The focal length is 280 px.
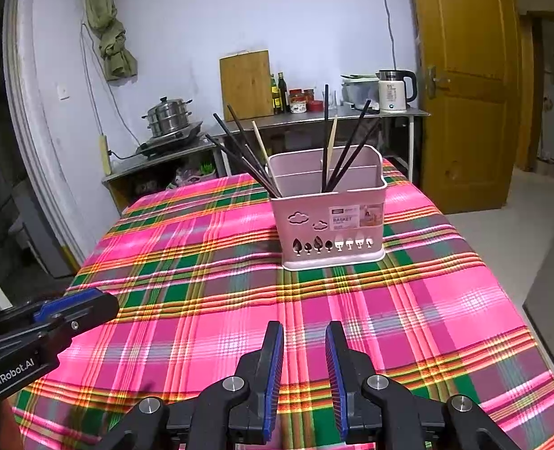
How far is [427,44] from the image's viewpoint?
1124 mm

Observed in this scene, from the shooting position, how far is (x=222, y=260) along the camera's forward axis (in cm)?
43.5

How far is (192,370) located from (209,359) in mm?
23

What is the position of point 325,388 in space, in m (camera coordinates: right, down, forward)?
(0.044, 0.153, 0.226)

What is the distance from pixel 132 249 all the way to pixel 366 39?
177.6 centimetres

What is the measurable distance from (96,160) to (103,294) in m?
1.548

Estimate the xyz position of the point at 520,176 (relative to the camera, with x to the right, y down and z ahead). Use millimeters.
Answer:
(2525, -635, 2057)

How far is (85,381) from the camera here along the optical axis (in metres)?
0.264

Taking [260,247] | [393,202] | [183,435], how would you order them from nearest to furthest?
[183,435] → [260,247] → [393,202]

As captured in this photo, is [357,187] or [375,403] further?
[357,187]

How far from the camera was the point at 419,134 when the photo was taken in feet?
4.707

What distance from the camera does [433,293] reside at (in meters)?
0.295

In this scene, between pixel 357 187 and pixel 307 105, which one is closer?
pixel 357 187

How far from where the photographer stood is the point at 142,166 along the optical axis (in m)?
1.378

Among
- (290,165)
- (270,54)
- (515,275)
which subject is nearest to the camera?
(290,165)

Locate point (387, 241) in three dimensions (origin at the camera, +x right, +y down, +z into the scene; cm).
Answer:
(16.9, 2.2, 40.0)

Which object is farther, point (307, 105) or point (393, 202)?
point (307, 105)

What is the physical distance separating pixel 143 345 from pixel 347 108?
1.589 metres

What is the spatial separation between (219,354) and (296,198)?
7.93 inches

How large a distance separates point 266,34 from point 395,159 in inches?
45.64

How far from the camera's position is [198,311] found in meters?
0.346

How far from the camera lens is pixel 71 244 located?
1.245 m

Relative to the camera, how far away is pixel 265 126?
133.1cm
